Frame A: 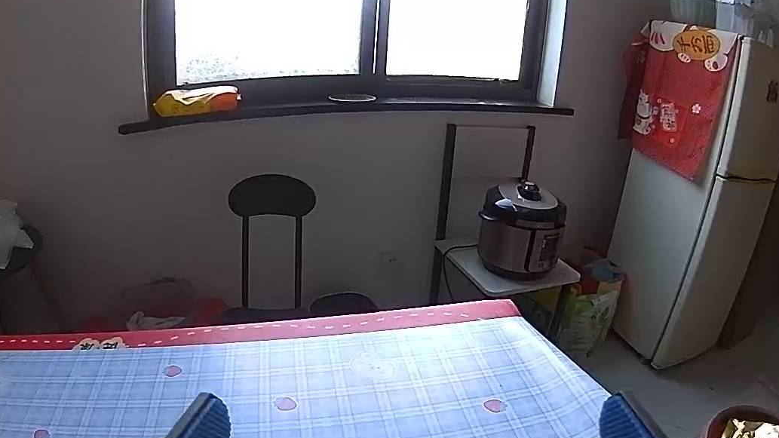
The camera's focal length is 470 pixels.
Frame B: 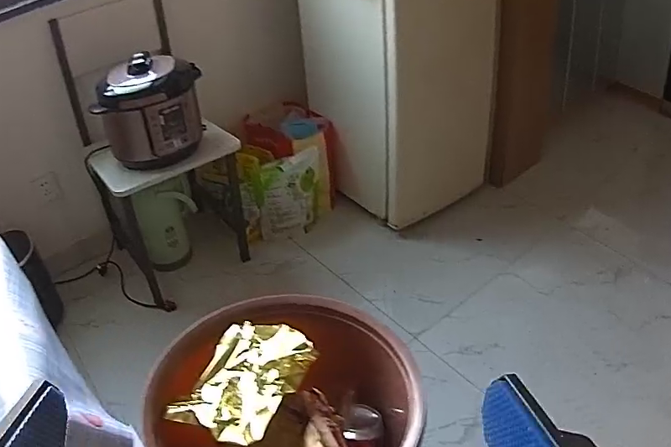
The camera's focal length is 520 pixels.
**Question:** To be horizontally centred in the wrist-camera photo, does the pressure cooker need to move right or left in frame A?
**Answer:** left

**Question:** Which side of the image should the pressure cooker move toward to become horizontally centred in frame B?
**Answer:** right

